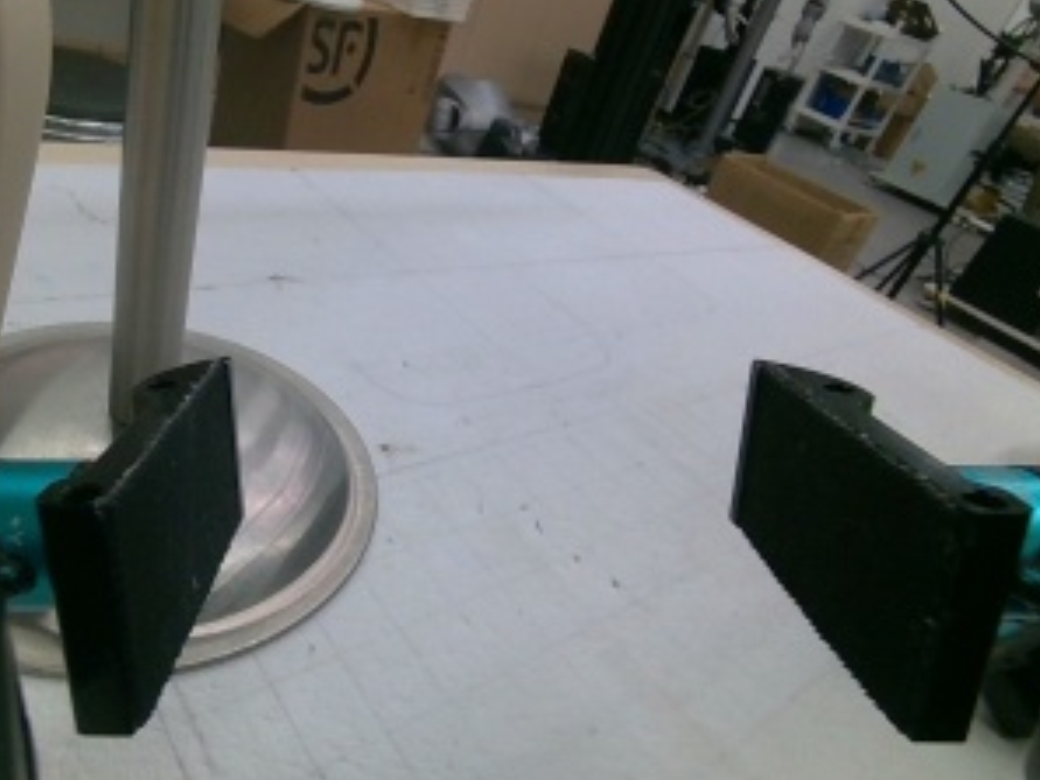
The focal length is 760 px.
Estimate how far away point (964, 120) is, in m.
3.57
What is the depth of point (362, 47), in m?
1.75
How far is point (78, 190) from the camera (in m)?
0.37
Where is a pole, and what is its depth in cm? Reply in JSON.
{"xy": [155, 180], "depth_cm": 17.3}
